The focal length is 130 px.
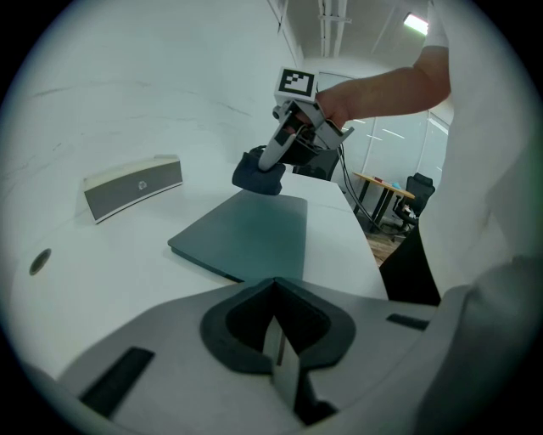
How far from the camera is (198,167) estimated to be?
48.0 centimetres

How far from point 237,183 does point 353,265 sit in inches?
8.33

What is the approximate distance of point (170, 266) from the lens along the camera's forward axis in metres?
0.108

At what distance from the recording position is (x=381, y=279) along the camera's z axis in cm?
11.3

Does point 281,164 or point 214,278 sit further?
point 281,164

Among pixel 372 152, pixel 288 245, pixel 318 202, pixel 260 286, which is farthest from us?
pixel 372 152

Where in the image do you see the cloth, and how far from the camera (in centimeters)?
(257, 175), 20.8 centimeters

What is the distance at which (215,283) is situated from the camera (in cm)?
10.4

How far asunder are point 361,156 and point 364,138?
1.027 ft

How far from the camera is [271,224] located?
0.177m

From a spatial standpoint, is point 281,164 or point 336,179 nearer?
point 281,164

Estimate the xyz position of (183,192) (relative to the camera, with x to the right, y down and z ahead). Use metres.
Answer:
(-0.208, -0.056, 0.265)

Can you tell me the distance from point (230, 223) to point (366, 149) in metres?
2.581

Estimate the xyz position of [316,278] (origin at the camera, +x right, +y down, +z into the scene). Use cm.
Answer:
(4.5, 6.2, 11.6)

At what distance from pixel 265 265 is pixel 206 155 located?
56.8 centimetres

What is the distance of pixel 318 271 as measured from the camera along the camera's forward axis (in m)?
0.124

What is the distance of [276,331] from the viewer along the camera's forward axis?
8.6 centimetres

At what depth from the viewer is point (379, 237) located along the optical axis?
1.571m
